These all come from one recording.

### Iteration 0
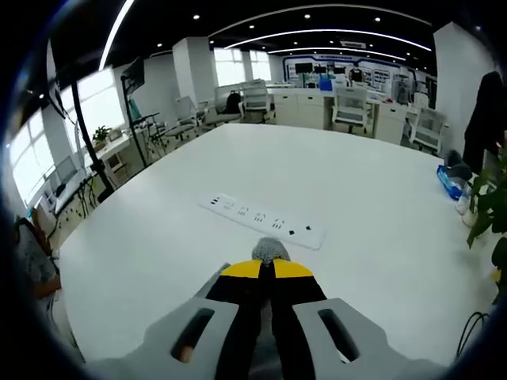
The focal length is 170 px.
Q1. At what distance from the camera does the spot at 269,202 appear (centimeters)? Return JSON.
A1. {"estimate_cm": 37.4}


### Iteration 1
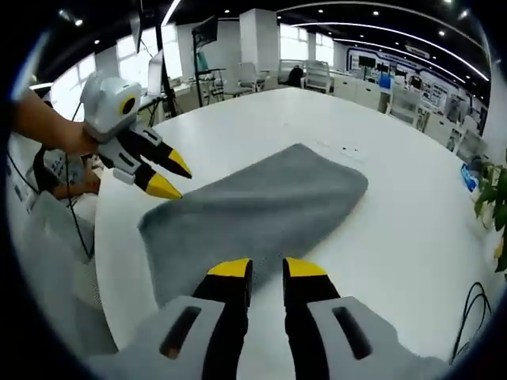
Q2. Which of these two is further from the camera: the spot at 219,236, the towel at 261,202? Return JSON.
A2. {"estimate": "towel at 261,202"}

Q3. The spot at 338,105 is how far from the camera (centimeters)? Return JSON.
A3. {"estimate_cm": 69.8}

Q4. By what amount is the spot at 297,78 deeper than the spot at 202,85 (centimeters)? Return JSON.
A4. {"estimate_cm": 41.5}


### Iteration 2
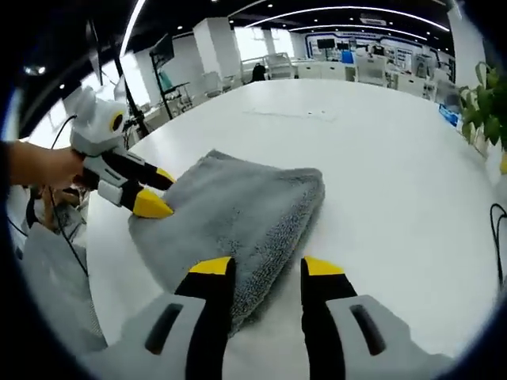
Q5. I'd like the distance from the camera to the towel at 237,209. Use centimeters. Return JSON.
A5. {"estimate_cm": 14.8}

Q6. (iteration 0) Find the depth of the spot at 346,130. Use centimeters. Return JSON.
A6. {"estimate_cm": 255.2}

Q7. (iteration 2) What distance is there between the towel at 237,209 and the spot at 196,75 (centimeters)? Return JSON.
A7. {"estimate_cm": 544.4}

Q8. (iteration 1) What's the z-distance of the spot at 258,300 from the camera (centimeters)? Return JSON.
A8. {"estimate_cm": 15.4}

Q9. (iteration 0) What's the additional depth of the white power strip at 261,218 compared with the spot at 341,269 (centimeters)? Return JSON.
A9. {"estimate_cm": 11.6}

